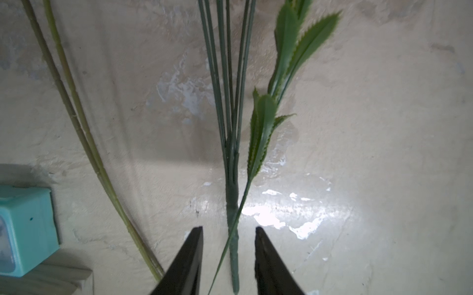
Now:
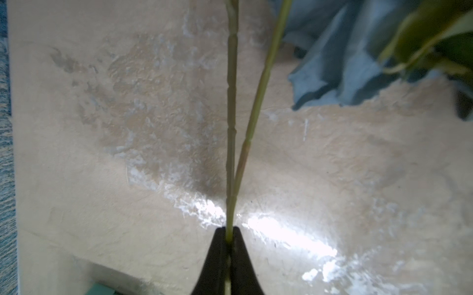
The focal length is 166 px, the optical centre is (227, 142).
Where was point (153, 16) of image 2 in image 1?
out of view
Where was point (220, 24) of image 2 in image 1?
out of view
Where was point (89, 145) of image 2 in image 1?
out of view
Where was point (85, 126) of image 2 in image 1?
out of view
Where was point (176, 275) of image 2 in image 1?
[54, 147]
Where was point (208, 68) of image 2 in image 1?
out of view
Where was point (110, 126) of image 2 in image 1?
out of view
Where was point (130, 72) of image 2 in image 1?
out of view
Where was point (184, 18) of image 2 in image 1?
out of view
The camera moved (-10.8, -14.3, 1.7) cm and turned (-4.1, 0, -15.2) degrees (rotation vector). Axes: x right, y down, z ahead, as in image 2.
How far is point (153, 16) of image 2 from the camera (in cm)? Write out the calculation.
In image 1: out of view, so can't triangulate
Estimated depth ≈ 9.0 cm
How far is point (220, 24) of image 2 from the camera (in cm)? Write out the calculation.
In image 1: out of view, so can't triangulate
Estimated depth ≈ 8.7 cm
